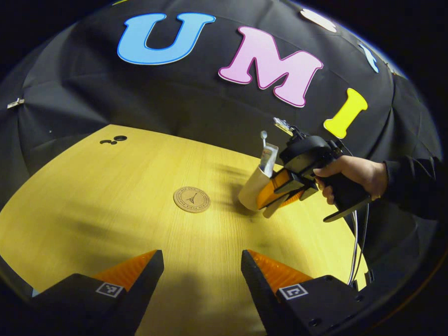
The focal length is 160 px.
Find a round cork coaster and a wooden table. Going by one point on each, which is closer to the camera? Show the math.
Round cork coaster: at (192, 199), depth ≈ 37.8 cm
Wooden table: at (95, 209), depth ≈ 27.0 cm
Depths: 27.0 < 37.8
Closer to the camera: wooden table
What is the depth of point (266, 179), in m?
0.316
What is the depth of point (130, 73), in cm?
39.1
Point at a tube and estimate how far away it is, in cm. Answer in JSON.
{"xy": [269, 158], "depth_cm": 31.7}
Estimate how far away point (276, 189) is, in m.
0.276
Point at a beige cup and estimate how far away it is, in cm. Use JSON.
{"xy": [251, 188], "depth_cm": 34.4}
